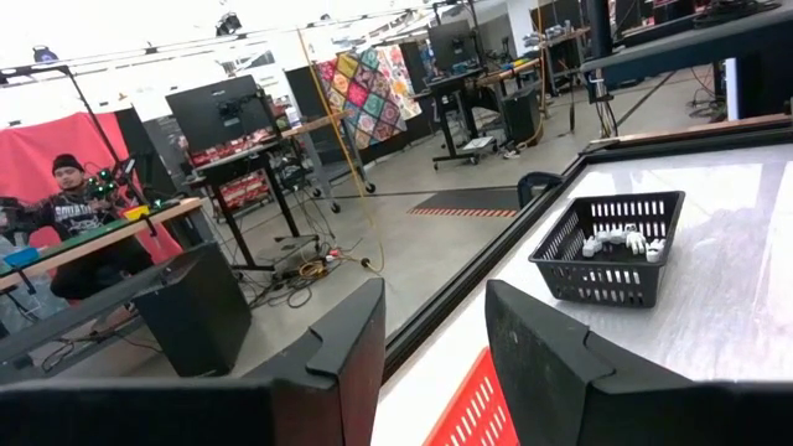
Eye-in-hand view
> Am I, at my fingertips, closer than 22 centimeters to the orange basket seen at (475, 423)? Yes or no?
yes
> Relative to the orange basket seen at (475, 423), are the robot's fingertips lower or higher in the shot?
higher
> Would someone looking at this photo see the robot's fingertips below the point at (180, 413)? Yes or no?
no
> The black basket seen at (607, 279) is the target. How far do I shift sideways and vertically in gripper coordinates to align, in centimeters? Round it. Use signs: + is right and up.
(17, -10)
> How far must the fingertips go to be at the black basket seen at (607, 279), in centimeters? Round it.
29
